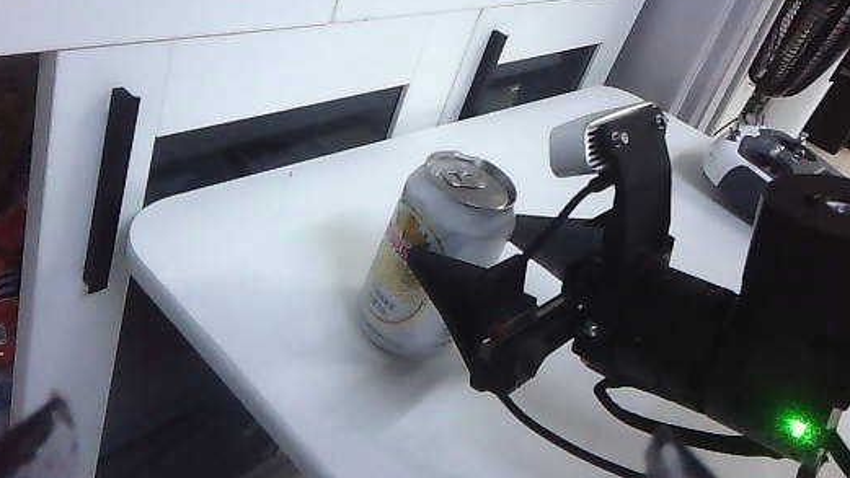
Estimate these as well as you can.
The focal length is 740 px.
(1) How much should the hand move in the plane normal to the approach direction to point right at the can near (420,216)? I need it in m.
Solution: 0.005 m right / 0.144 m down.
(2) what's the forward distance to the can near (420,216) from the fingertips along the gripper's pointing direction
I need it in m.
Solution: 0.257 m.
